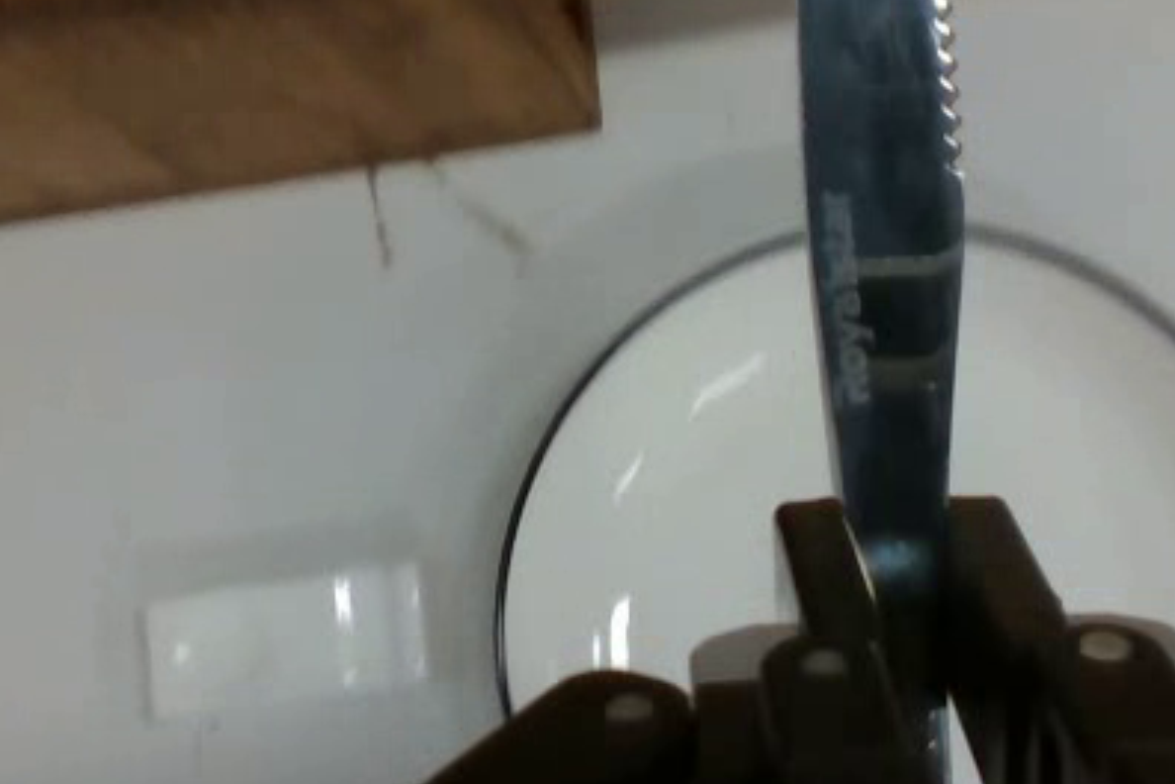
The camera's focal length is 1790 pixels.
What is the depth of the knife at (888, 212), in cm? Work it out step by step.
Real span ≈ 1.6 cm
Edges: (809, 217), (963, 208)
Span in the image = √((963 - 809)² + (217 - 208)²) = 154 px
Distance = focal length · real span / span in the image = 1790 · 1.6 / 154 = 18.6 cm
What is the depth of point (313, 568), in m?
0.46
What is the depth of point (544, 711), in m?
0.14
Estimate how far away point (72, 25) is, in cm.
35.6
